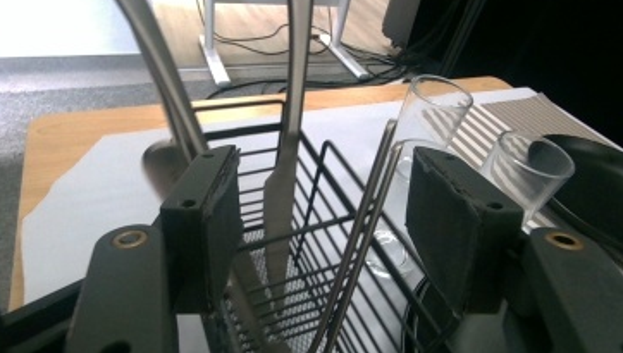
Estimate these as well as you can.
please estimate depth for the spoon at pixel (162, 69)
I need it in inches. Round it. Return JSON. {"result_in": 8}
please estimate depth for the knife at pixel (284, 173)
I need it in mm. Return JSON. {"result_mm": 238}
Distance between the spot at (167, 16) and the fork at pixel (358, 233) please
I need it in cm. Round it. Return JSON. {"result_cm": 240}
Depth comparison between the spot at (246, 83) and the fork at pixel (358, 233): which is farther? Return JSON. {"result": "spot at (246, 83)"}
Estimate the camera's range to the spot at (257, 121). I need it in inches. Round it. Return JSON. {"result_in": 19}
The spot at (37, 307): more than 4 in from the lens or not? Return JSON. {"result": false}
